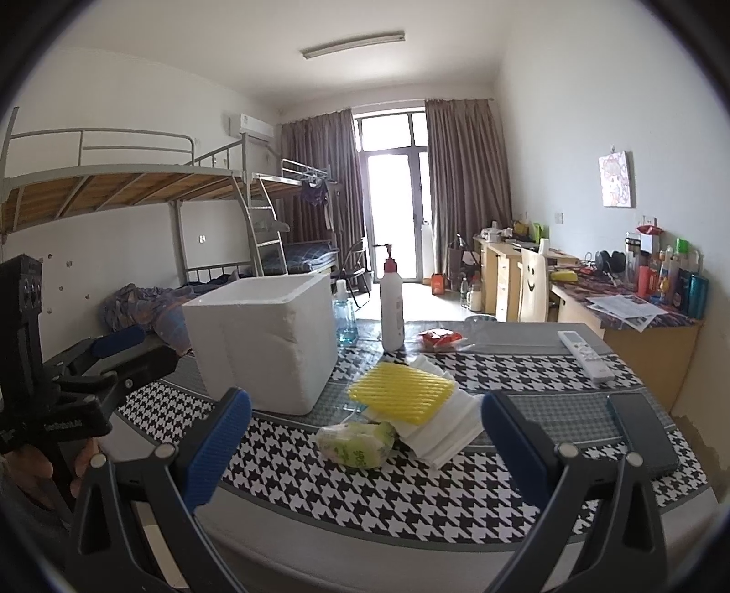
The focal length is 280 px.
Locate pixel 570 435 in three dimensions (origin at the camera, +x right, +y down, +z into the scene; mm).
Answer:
(255, 155, 252)

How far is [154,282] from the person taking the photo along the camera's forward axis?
2.09 metres

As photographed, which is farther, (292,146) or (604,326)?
(292,146)

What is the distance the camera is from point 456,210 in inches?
139.67

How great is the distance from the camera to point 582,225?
1.44 m

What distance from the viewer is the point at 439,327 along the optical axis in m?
0.62

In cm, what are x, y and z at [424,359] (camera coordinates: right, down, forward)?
(7.8, 6.4, 36.0)

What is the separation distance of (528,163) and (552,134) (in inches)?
31.21

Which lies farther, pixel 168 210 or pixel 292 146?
pixel 292 146

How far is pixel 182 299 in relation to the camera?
1456 millimetres

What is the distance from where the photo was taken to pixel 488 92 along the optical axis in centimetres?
285.5

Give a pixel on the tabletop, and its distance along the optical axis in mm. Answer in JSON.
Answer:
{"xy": [524, 510], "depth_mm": 179}

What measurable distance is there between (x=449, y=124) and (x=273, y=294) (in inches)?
156.97

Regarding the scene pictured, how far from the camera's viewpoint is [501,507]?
19.2 centimetres

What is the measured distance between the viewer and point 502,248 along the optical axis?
6.959 feet

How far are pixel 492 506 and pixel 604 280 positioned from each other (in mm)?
1234

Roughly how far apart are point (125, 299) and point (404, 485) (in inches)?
91.26

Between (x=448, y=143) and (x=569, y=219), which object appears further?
(x=448, y=143)
